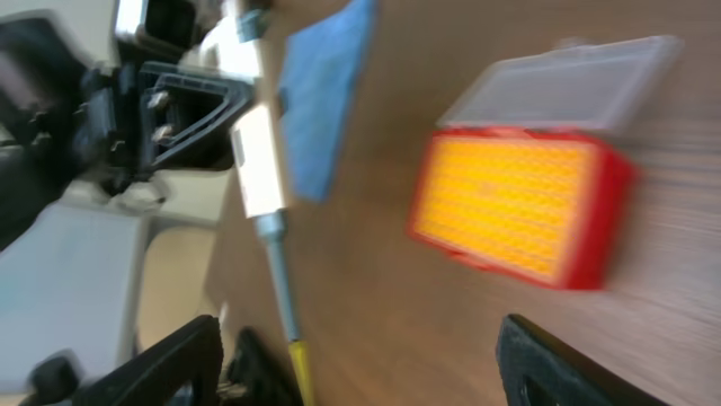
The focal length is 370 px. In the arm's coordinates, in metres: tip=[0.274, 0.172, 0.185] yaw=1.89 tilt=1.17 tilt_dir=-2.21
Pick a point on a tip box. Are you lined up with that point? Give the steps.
Tip box: pixel (513, 203)
Where the gripper would land if lowered vertically: (642, 337)
Error right in the picture ≈ -0.036 m
Error up in the picture ≈ 0.078 m
Picture right, in the arm's axes = (cos(yaw), sin(yaw)) = (cos(1.89), sin(1.89)) = (-0.314, 0.949)
Picture up, in the arm's axes = (-sin(yaw), cos(yaw)) = (-0.949, -0.314)
Move = error right * picture right + error up * picture up = -0.036 * (-0.314, 0.949) + 0.078 * (-0.949, -0.314) = (-0.063, -0.059) m
New position = tip + move = (0.274, 0.172) + (-0.063, -0.059) = (0.211, 0.113) m
Distance to move = sqrt((-0.063)^2 + (-0.059)^2) = 0.086 m
Lined up (within 0.02 m)? 0.086 >= 0.02, so no
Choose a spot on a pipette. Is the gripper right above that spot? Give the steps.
Pipette: pixel (265, 169)
Where the gripper would land if lowered vertically: (642, 337)
Error right in the picture ≈ -0.119 m
Error up in the picture ≈ 0.093 m
Picture right, in the arm's axes = (cos(yaw), sin(yaw)) = (cos(1.89), sin(1.89)) = (-0.314, 0.949)
Picture up, in the arm's axes = (-sin(yaw), cos(yaw)) = (-0.949, -0.314)
Move = error right * picture right + error up * picture up = -0.119 * (-0.314, 0.949) + 0.093 * (-0.949, -0.314) = (-0.051, -0.142) m
New position = tip + move = (0.274, 0.172) + (-0.051, -0.142) = (0.223, 0.030) m
Distance to move = sqrt((-0.051)^2 + (-0.142)^2) = 0.151 m
Lined up (within 0.02 m)? 0.151 >= 0.02, so no
